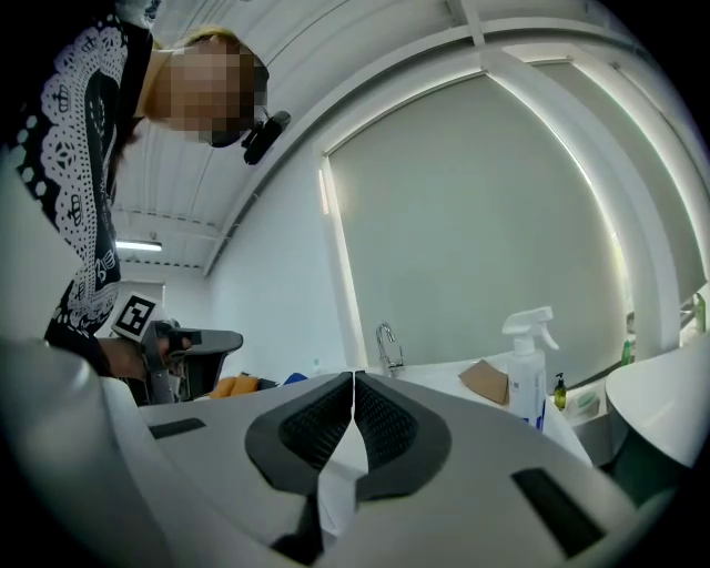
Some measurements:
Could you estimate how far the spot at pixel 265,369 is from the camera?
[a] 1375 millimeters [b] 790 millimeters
a
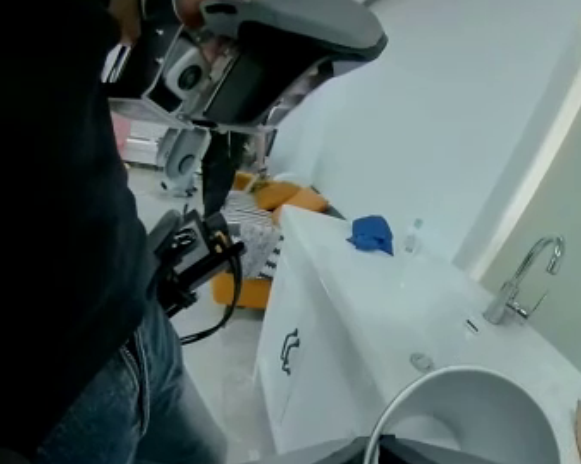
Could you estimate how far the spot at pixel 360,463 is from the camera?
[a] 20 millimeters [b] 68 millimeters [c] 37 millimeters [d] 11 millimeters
b
